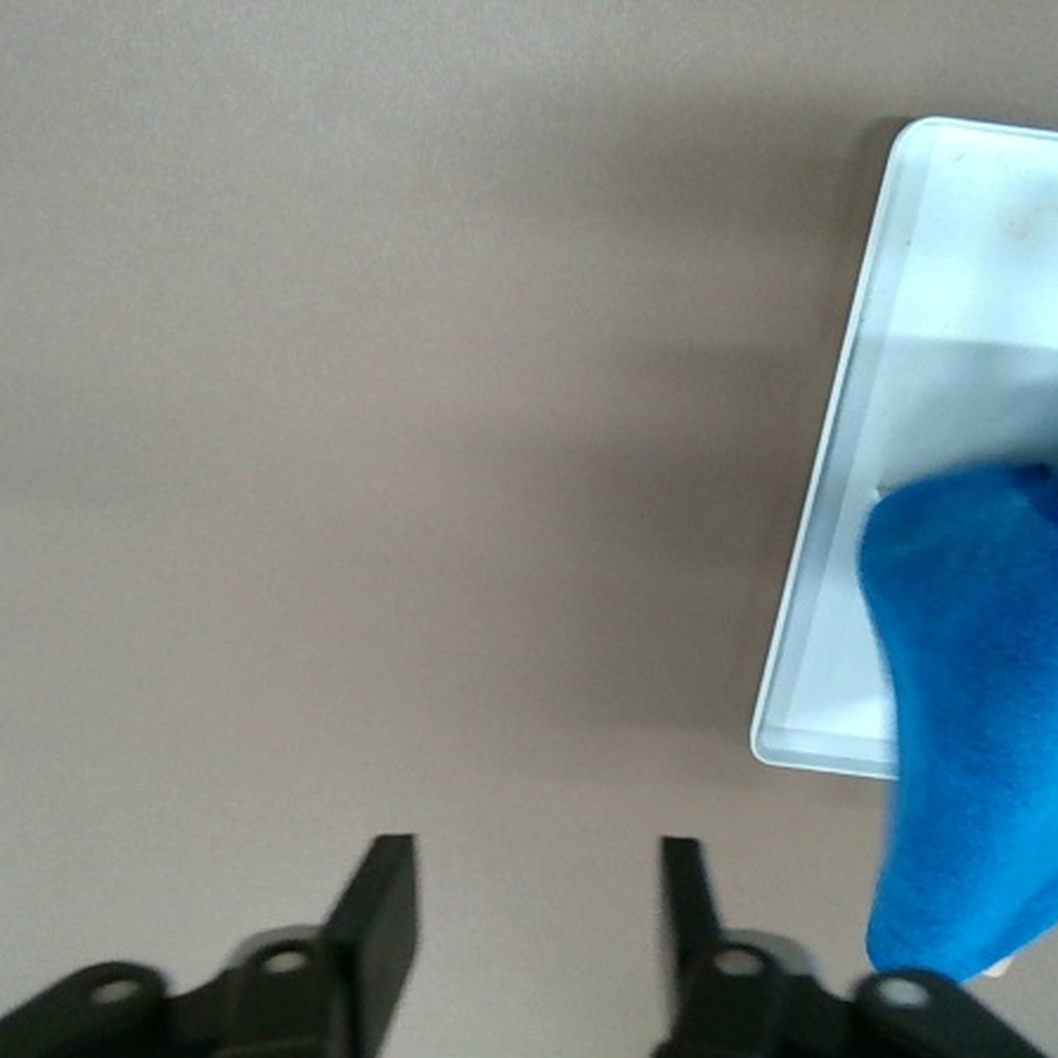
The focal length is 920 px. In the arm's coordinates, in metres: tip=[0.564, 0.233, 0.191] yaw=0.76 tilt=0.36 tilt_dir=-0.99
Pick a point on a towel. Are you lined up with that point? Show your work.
Towel: at (1049, 616)
Spot straight below the gripper: (595, 519)
Gap right in the image ~ 0.110 m
Gap up in the image ~ 0.028 m (measured parallel to the ground, though from here the point appears below the landing spot)
Image right, in the arm's axes = (cos(yaw), sin(yaw)) = (cos(0.76), sin(0.76)) = (0.725, 0.689)
Image up, in the arm's axes = (-sin(yaw), cos(yaw)) = (-0.689, 0.725)
Move = gap right * image right + gap up * image up = 0.110 * (0.725, 0.689) + 0.028 * (-0.689, 0.725) = (0.060, 0.096) m
Target = tip + move = (0.564, 0.233) + (0.060, 0.096) = (0.624, 0.329) m
Length of the move = sqrt(0.060**2 + 0.096**2) = 0.113 m
Lined up (within 0.02 m)? 0.113 >= 0.02, so no
